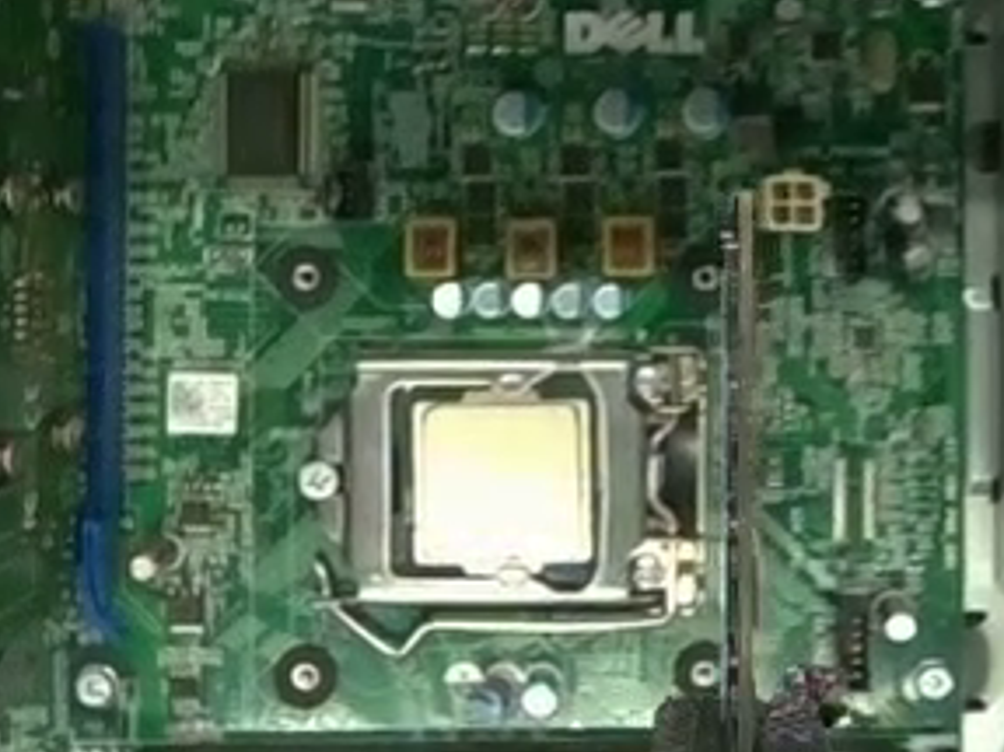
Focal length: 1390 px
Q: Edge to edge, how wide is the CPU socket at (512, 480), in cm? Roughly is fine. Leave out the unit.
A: 6
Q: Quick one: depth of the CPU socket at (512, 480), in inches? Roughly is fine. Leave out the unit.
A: 10
